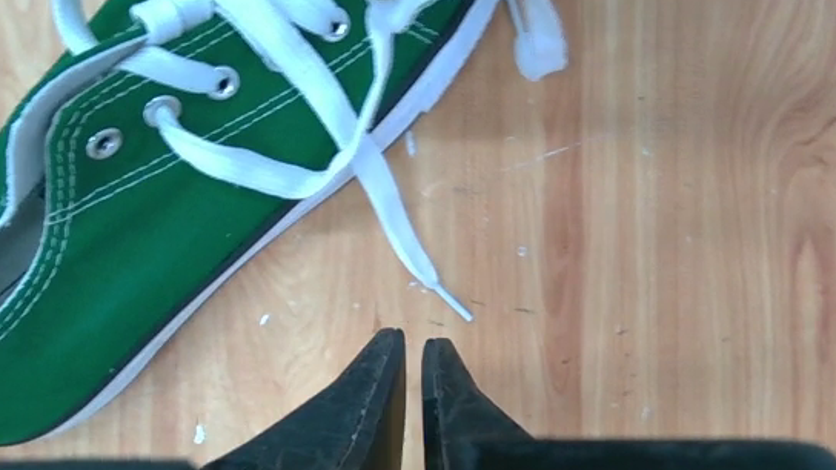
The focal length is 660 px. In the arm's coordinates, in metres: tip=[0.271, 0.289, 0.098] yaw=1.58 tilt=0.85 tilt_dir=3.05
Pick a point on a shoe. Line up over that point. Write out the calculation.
Shoe: pixel (231, 94)
Where the gripper would land: (399, 311)
Offset right in the picture ≈ -0.046 m
Offset up in the picture ≈ 0.065 m
Picture right, in the arm's axes = (cos(yaw), sin(yaw)) = (cos(1.58), sin(1.58)) = (-0.009, 1.000)
Picture up, in the arm's axes = (-sin(yaw), cos(yaw)) = (-1.000, -0.009)
Move = offset right · picture right + offset up · picture up = -0.046 · (-0.009, 1.000) + 0.065 · (-1.000, -0.009) = (-0.065, -0.047) m
Goal = tip + move = (0.271, 0.289) + (-0.065, -0.047) = (0.206, 0.242) m
Length of the move = √((-0.065)² + (-0.047)²) = 0.080 m
Already lined up (within 0.02 m)? 0.080 ≥ 0.02, so no
